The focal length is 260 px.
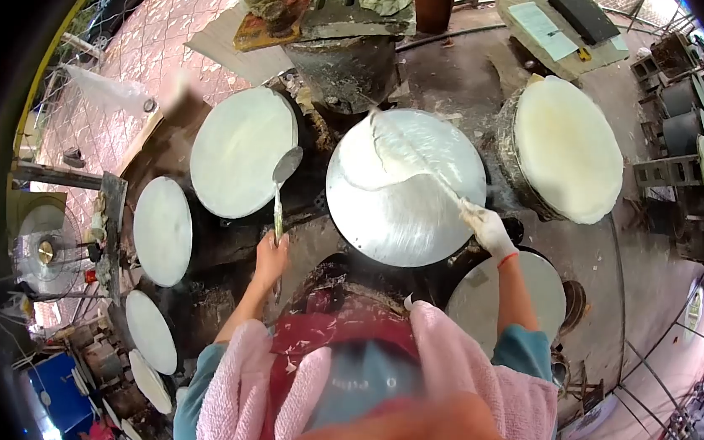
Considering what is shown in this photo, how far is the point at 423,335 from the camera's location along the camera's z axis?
0.294 meters

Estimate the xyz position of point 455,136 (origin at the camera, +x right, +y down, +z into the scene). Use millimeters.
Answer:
(250, -215, 583)

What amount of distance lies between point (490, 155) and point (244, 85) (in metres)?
1.705

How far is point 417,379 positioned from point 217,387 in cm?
20.3

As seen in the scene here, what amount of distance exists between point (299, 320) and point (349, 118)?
1.102m

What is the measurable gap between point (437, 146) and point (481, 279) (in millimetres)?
347

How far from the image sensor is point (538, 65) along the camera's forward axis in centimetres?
97.4

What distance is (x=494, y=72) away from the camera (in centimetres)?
130.8

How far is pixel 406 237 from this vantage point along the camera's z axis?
0.598 metres

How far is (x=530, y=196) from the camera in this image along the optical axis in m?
0.539

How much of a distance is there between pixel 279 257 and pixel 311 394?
328mm

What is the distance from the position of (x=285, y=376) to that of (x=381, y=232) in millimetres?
430

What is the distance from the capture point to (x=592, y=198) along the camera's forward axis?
393 mm

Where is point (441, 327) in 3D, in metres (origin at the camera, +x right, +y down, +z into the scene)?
(0.119, 0.142, 0.307)

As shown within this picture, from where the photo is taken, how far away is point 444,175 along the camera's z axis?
1.907 feet

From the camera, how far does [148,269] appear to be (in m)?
0.726

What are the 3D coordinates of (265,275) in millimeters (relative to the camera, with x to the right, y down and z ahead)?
(-167, 102, 464)

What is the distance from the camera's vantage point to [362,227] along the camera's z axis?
0.614m
